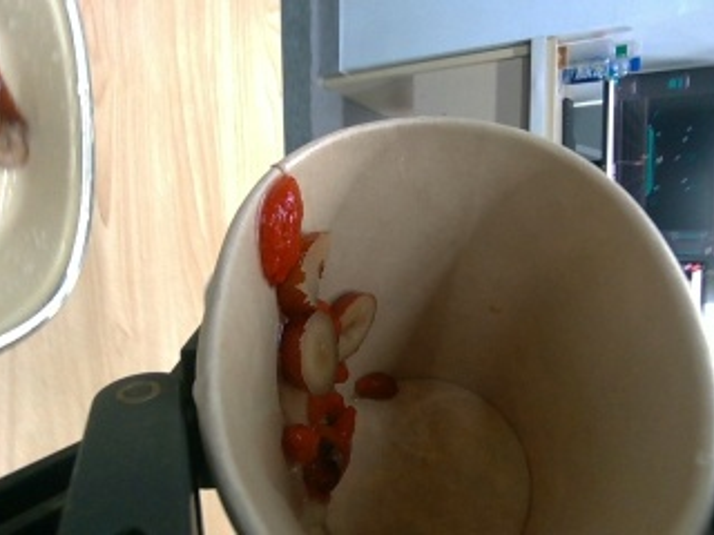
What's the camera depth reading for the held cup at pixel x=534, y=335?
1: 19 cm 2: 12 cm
2
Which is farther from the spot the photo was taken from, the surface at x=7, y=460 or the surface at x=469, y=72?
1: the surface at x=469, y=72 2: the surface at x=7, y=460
1
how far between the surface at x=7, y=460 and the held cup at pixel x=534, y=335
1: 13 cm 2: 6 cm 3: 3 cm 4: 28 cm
4
